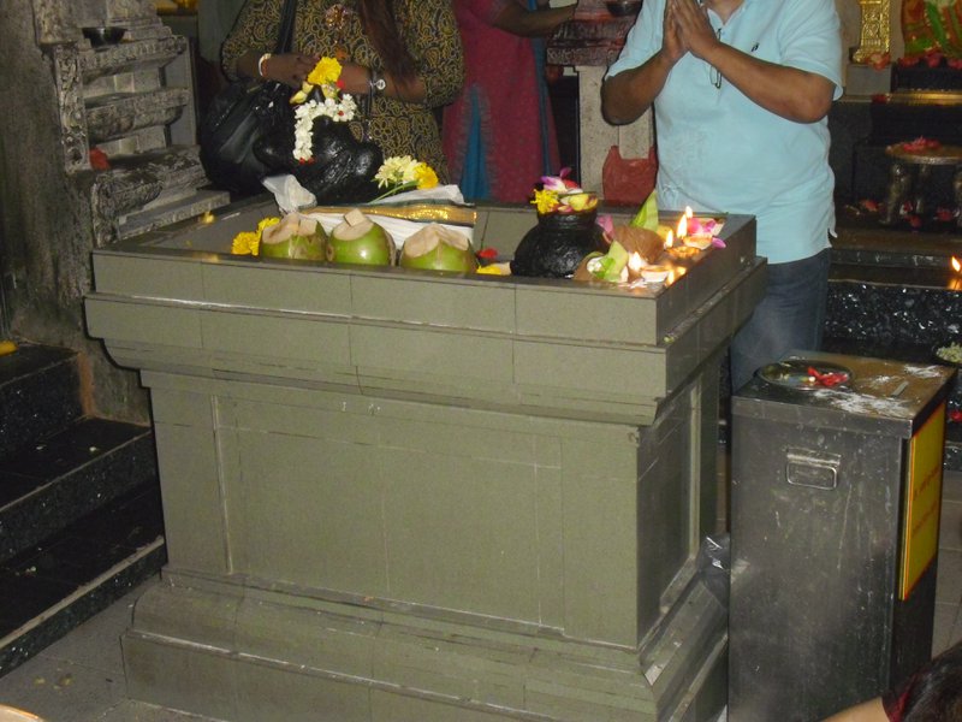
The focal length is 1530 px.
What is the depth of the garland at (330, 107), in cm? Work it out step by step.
Edges: (336, 59), (300, 162)
Real span: about 21.6 cm
Span in pixels = sqrt((336 - 300)^2 + (162 - 59)^2) = 109 px
Depth = focal length * real span / span in pixels = 1530 * 21.6 / 109 = 303.2 cm
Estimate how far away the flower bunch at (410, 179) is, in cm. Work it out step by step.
Edges: (373, 181), (434, 170)
Real span: about 12.2 cm
Span in pixels = sqrt((434 - 373)^2 + (181 - 170)^2) = 62 px
Depth = focal length * real span / span in pixels = 1530 * 12.2 / 62 = 301.1 cm
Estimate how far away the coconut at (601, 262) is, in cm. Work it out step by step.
Edges: (574, 274), (627, 274)
Real span: about 8.8 cm
Span in pixels = 627 - 574 = 53 px
Depth = focal length * real span / span in pixels = 1530 * 8.8 / 53 = 254.0 cm
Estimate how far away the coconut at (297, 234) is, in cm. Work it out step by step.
Edges: (260, 238), (327, 238)
Real span: about 12.6 cm
Span in pixels = 327 - 260 = 67 px
Depth = focal length * real span / span in pixels = 1530 * 12.6 / 67 = 287.7 cm
